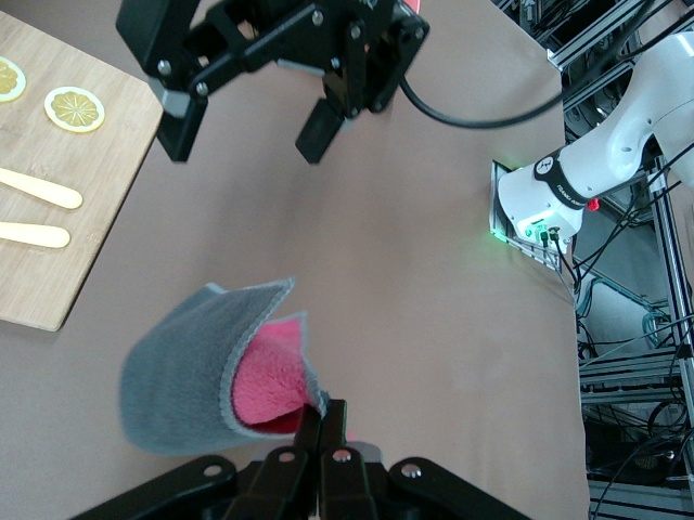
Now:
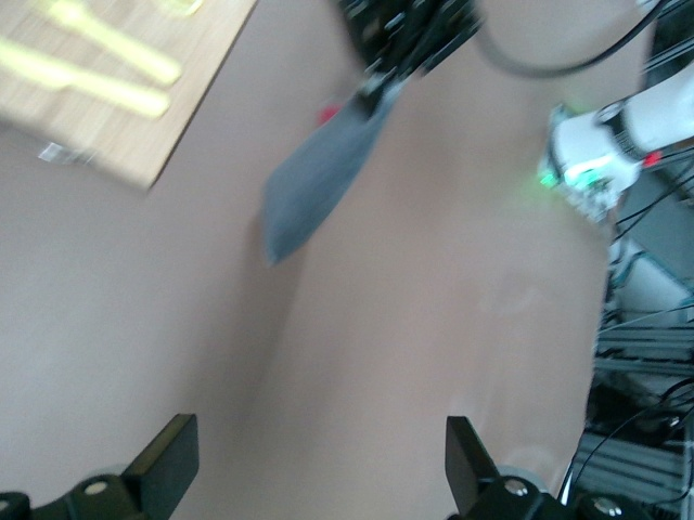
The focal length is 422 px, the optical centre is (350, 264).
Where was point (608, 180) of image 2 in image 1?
[557, 228]
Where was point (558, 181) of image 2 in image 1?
[511, 236]
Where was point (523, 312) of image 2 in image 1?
[502, 382]
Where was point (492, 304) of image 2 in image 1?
[469, 382]
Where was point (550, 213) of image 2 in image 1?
[508, 271]
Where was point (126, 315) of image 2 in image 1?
[29, 505]
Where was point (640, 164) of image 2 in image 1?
[583, 210]
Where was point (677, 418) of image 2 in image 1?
[673, 451]
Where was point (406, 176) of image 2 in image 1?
[355, 261]
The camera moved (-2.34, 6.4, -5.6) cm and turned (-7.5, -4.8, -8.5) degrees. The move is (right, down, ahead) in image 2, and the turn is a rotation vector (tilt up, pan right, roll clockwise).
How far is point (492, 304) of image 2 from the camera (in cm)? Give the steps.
In image 1: (469, 382)
Lens distortion: small
With the camera's turn undone = (469, 382) rotated by (7.5, 4.8, 8.5) degrees = (489, 345)
Parallax in y = 345 - 304 = 41 px
Pixels from centre = 345 - 264 = 81 px
Depth = (focal length * move down - pixels from centre * move ahead) / parallax = (422 * 6.4 - 81 * (-5.6)) / 41 = (2700.8 - (-453.6)) / 41 = 3154.4 / 41 = 76.9 cm
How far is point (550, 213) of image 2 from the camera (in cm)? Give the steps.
In image 1: (508, 271)
Lens distortion: small
With the camera's turn undone = (508, 271) rotated by (7.5, 4.8, 8.5) degrees = (551, 242)
Parallax in y = 242 - 213 = 29 px
Pixels from centre = 242 - 264 = -22 px
Depth = (focal length * move down - pixels from centre * move ahead) / parallax = (422 * 6.4 - (-22) * (-5.6)) / 29 = (2700.8 - 123.2) / 29 = 2577.6 / 29 = 88.9 cm
